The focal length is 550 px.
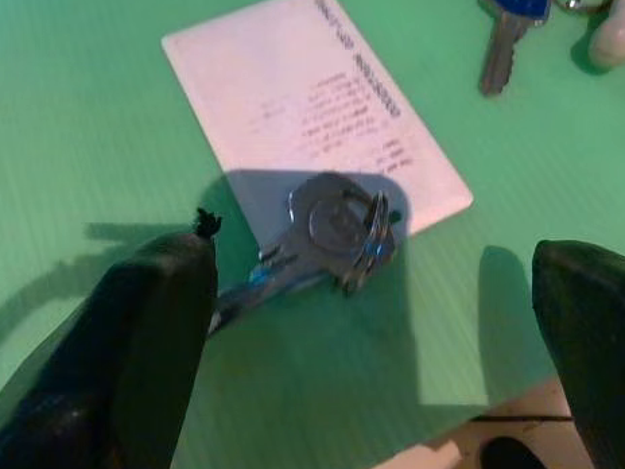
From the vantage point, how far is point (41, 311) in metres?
0.123

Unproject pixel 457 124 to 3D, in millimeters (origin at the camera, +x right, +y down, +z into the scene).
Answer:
(39, -29, 142)

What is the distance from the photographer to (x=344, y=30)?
6.08 inches

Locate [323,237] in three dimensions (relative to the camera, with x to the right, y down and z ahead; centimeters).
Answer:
(0.3, 0.1, 12.6)

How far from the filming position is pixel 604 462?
7.8cm

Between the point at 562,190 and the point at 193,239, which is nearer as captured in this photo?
the point at 193,239

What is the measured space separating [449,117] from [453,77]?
0.046ft

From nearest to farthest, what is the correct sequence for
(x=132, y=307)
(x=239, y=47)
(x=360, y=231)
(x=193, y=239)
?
1. (x=132, y=307)
2. (x=193, y=239)
3. (x=360, y=231)
4. (x=239, y=47)

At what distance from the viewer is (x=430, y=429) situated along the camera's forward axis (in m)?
0.114

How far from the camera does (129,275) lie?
0.077 m

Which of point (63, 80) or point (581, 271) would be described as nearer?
point (581, 271)

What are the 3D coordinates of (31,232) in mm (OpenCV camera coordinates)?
(-66, -1, 131)

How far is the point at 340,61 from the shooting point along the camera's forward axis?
15.0 cm

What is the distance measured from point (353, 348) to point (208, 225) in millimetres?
43

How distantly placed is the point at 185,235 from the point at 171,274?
0.023 m

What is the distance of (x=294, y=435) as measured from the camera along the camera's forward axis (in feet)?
0.369

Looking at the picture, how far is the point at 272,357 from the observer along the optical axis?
11.8 cm

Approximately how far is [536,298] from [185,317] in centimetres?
6.6

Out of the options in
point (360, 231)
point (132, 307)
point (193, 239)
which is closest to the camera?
point (132, 307)

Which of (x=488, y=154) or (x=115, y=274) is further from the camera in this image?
(x=488, y=154)

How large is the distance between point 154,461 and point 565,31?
156mm

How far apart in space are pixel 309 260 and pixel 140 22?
90mm

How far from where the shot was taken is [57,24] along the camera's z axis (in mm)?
157
